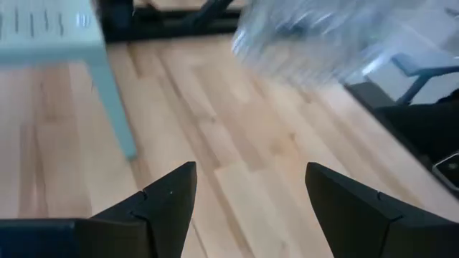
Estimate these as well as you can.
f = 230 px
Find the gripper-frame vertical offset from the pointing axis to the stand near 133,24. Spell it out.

nine centimetres up

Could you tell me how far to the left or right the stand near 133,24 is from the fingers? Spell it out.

eighteen centimetres left

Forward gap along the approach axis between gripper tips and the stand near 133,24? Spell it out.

thirty-three centimetres

